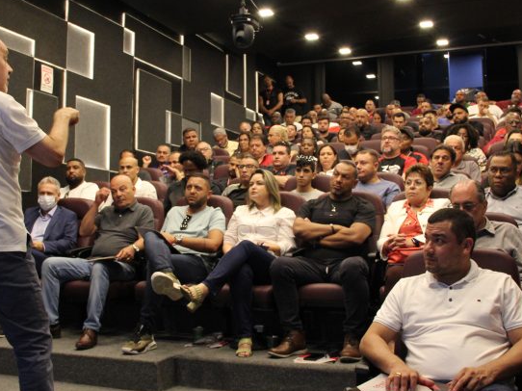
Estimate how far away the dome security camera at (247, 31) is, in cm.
504.7
